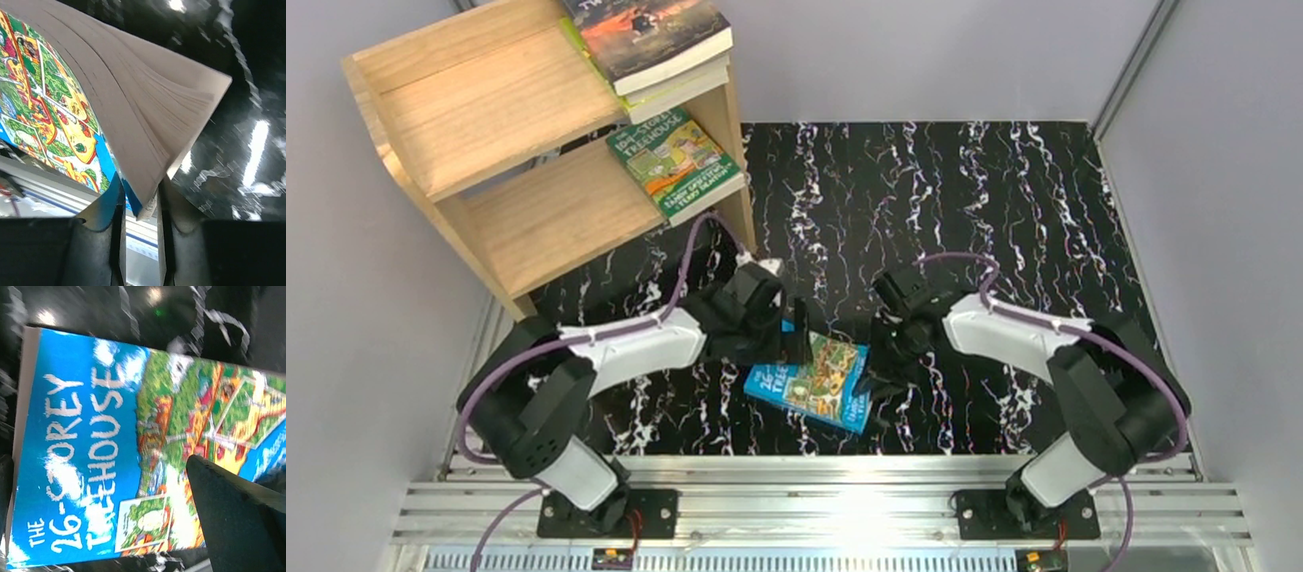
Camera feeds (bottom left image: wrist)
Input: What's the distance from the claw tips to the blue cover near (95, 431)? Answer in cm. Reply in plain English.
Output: Measured from the fingertips, the blue cover near (95, 431) is 2.0 cm away.
